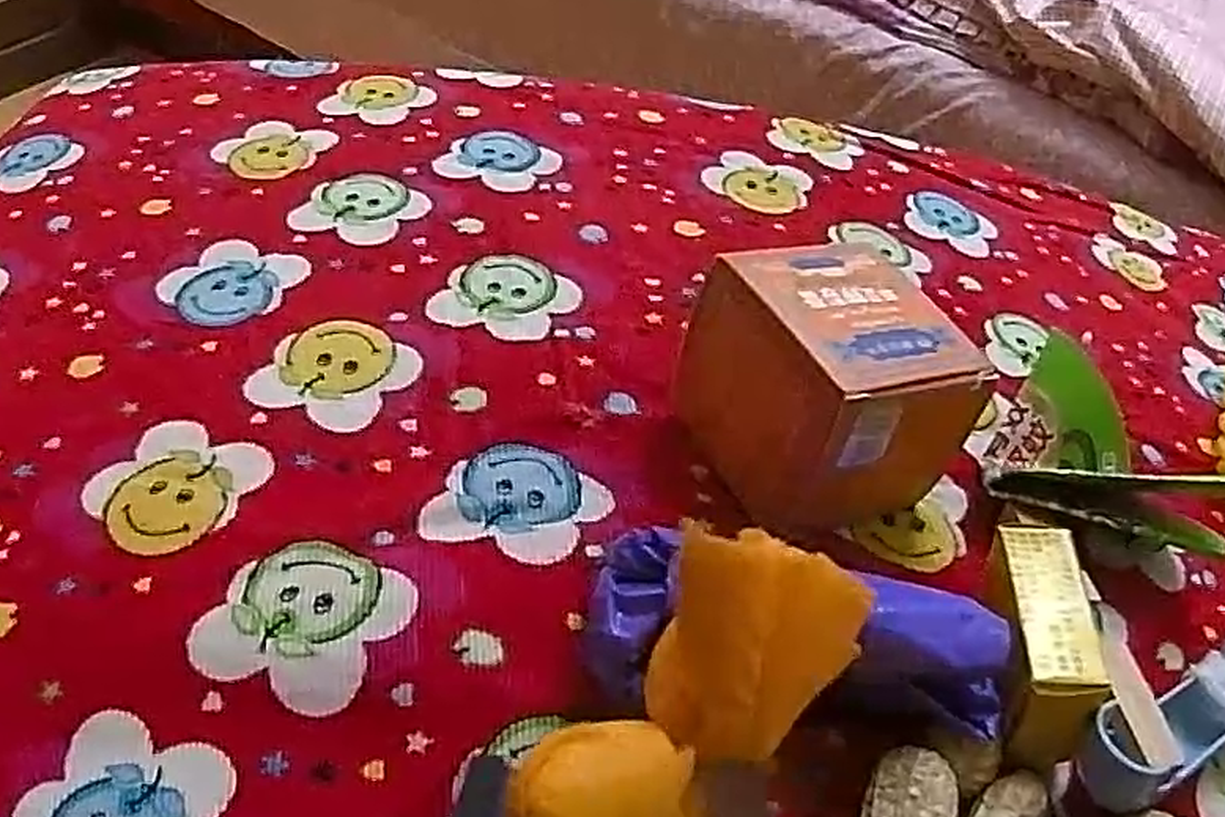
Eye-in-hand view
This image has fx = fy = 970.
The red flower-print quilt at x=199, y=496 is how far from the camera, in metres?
0.187 metres
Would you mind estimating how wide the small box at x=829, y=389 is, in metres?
0.067 metres
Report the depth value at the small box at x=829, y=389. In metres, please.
0.177 metres
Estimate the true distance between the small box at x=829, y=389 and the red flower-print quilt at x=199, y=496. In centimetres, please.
12.8 centimetres
